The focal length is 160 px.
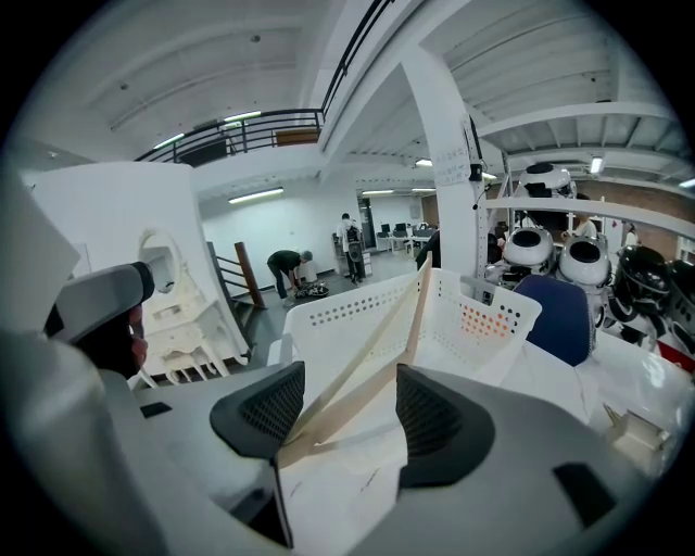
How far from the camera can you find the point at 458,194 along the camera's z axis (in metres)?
0.786

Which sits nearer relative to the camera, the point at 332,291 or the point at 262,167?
the point at 262,167

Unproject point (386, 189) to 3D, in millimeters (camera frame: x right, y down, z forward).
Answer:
(1134, -2808, 4535)

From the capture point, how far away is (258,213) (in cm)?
342.3

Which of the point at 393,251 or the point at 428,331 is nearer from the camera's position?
the point at 428,331

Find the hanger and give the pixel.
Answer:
(365, 365)

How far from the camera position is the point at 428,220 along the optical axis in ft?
16.328

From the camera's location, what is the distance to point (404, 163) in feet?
10.373

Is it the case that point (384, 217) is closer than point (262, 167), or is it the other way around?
point (262, 167)

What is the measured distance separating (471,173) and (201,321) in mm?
2021

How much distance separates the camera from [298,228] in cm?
383.7

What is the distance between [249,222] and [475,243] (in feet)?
13.746

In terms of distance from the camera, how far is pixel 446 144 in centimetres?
71.0

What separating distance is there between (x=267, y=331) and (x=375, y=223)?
4.424 meters

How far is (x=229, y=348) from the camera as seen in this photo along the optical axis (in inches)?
52.04

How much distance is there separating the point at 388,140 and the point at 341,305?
131.54 inches

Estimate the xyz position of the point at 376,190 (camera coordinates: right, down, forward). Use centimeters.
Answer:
(81.9, -271.4, 447.0)

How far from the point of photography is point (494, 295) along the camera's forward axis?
22.7 cm
